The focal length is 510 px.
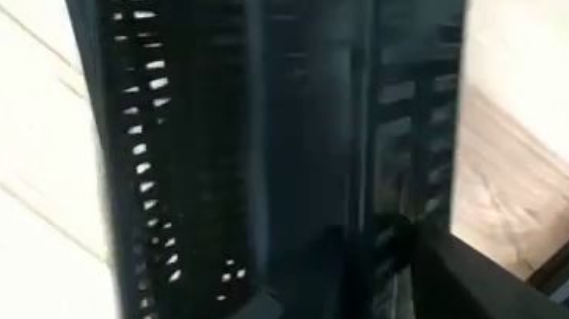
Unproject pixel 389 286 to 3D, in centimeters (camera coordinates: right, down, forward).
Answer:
(2.0, 2.4, 9.5)

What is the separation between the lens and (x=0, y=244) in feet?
0.872

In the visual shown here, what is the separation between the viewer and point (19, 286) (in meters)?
0.272

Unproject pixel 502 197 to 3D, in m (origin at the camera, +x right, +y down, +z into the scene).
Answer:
(0.104, 0.018, 0.235)

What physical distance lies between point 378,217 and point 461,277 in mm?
20

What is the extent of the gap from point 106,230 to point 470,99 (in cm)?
18.8

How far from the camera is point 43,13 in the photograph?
0.775 ft

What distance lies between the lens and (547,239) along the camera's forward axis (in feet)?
0.782

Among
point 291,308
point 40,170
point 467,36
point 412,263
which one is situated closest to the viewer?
point 291,308

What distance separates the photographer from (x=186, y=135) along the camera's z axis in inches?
7.29

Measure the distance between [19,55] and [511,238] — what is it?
24.7cm

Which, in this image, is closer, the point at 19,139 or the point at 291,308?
the point at 291,308

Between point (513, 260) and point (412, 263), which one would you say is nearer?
point (412, 263)

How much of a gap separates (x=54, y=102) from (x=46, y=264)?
8.4 centimetres

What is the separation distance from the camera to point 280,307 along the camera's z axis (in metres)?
0.068

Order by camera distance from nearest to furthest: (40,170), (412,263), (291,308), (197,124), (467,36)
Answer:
1. (291,308)
2. (412,263)
3. (197,124)
4. (467,36)
5. (40,170)

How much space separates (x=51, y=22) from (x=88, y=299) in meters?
0.139

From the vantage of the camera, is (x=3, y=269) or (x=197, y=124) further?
(x=3, y=269)

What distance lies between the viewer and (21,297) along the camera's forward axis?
0.273 metres

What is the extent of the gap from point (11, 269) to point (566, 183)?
0.279m

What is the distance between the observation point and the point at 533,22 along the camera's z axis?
0.709ft

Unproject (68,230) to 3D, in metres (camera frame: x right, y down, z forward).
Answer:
(-0.107, 0.035, 0.262)

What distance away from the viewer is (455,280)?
0.078m
